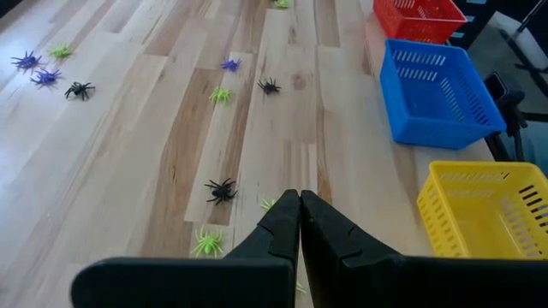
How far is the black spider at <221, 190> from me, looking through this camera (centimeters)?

29.4

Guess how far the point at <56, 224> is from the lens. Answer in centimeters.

25.9

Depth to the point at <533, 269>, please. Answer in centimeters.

3.5

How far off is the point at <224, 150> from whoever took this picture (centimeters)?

32.3

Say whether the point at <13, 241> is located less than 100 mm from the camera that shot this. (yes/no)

no

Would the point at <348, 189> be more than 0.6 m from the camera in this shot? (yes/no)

no

